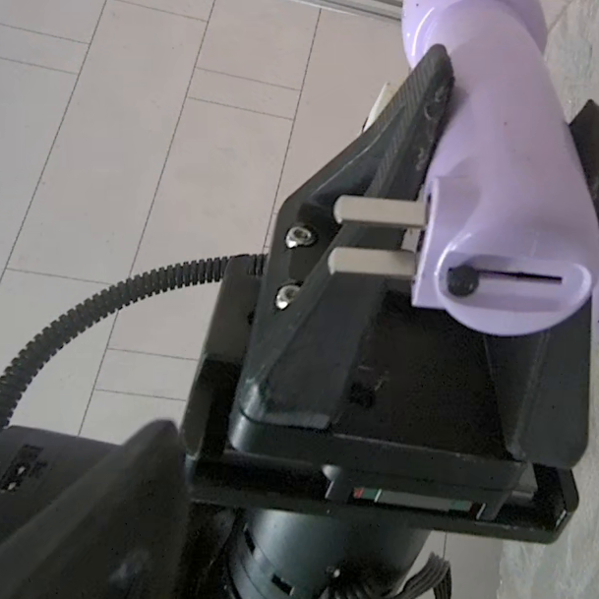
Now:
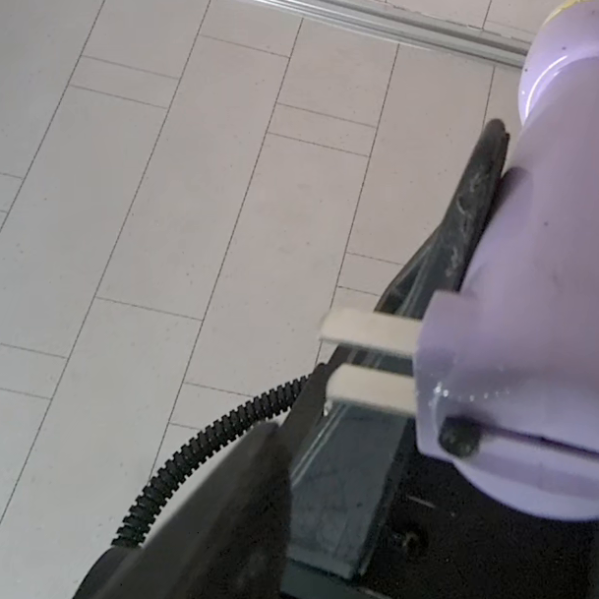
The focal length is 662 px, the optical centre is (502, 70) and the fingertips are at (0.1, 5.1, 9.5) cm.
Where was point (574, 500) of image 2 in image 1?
[536, 315]
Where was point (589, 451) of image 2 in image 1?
[551, 278]
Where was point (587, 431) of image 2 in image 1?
[559, 261]
